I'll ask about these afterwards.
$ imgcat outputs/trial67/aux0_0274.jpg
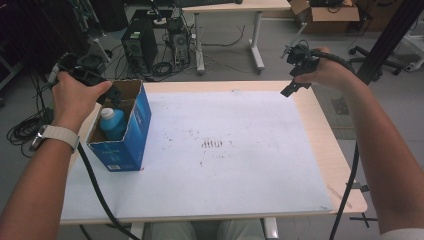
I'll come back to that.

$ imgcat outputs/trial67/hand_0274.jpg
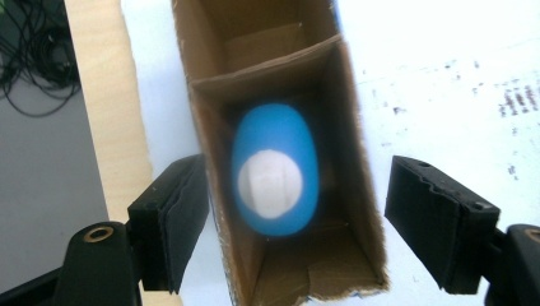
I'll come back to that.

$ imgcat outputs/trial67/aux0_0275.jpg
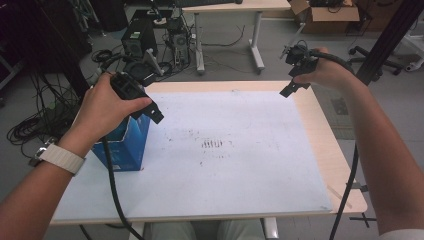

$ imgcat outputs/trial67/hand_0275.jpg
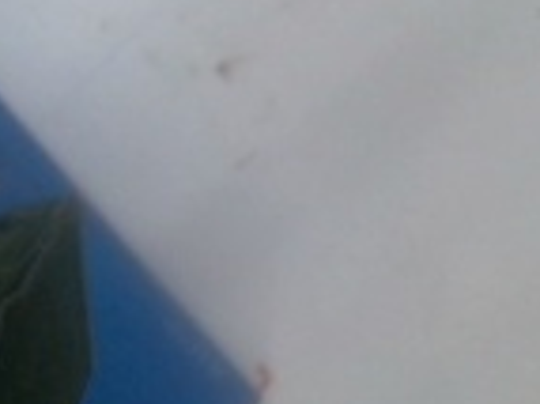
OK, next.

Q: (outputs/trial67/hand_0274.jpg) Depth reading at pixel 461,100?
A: approx. 31.5 centimeters
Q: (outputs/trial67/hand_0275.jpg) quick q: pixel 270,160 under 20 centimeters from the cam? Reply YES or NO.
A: NO
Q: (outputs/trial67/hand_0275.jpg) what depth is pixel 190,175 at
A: approx. 36.6 centimeters
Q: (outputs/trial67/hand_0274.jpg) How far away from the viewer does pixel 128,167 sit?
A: approx. 37.1 centimeters
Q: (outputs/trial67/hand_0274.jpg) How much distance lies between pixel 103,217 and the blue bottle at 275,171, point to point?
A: approx. 116.8 centimeters
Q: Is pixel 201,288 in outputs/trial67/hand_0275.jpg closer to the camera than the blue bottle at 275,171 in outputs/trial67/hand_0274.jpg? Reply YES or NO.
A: NO
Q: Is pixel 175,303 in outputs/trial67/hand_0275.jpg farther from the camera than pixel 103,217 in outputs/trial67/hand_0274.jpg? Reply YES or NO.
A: NO
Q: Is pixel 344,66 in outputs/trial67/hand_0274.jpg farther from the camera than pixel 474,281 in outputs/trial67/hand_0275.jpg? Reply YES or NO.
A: NO
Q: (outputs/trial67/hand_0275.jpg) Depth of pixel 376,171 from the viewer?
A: approx. 35.6 centimeters
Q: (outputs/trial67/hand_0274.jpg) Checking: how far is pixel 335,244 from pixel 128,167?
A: approx. 28.8 centimeters
